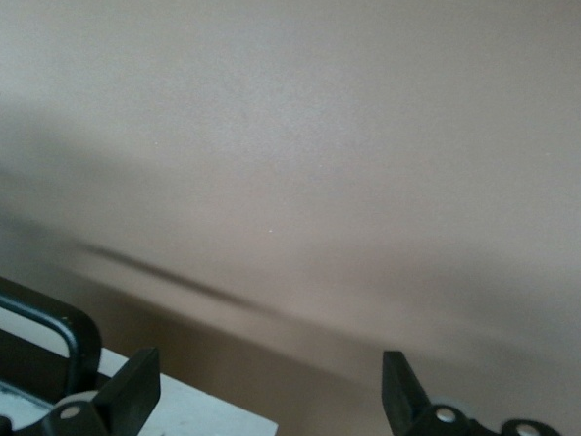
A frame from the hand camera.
Report the depth value at pixel <82, 210>. In meters, please. Leave out the unit.
0.330

Depth estimate for pixel <28, 432>, please. In meters, please. Leave out the unit.
0.105

I'm trying to tell which is farther from the camera, pixel <566, 176> or pixel <314, 385>.
pixel <314, 385>

depth of pixel <403, 372>
In meters, please. Leave out the unit.
0.127

